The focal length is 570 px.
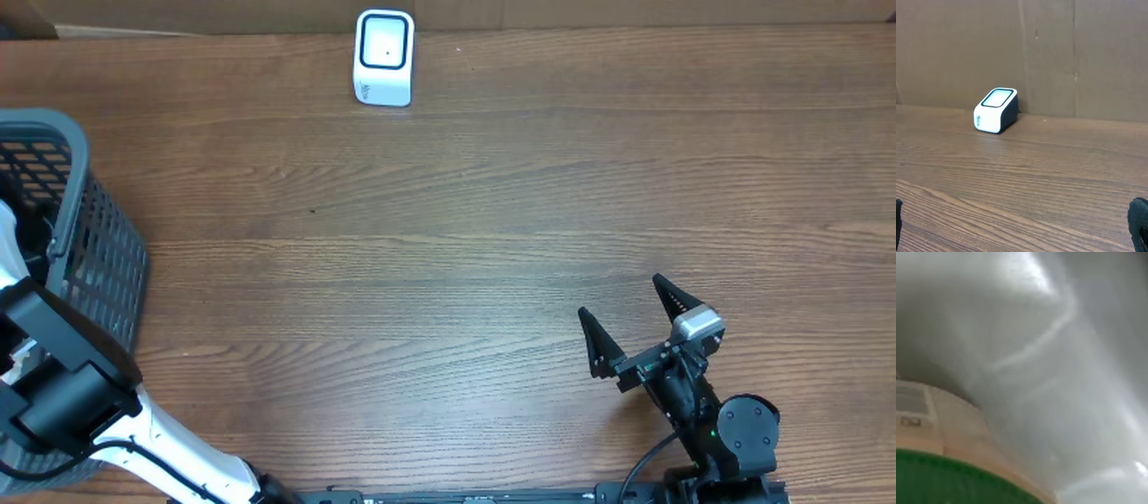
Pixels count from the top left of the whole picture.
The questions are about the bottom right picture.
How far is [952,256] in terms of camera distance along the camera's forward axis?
135mm

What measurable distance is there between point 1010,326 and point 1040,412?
23mm

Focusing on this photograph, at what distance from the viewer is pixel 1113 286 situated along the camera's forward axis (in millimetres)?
139

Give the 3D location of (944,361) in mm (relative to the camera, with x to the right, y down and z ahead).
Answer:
(-19, -4, 139)

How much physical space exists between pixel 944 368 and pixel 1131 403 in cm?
4.6

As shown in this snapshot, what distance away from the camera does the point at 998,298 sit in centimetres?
13.9

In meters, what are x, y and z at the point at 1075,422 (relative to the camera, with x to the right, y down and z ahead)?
(0.012, 0.011, 0.148)

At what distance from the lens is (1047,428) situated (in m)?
0.147

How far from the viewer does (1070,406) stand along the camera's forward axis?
14.7 cm

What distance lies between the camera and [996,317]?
0.140 m

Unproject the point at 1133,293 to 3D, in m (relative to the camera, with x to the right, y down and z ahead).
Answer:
(0.023, -0.018, 0.138)

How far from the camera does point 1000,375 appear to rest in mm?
142

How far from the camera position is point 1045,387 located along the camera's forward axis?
145 mm

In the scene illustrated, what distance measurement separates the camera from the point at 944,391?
0.139 metres
